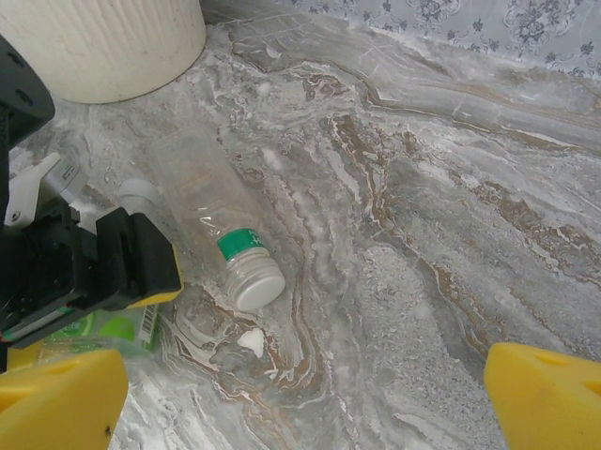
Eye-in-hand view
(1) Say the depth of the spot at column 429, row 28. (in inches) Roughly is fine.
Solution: 18in
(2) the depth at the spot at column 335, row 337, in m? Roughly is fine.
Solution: 0.27m
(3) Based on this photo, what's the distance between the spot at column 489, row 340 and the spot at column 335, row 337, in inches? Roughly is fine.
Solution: 4in
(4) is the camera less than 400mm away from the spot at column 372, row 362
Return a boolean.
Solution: True
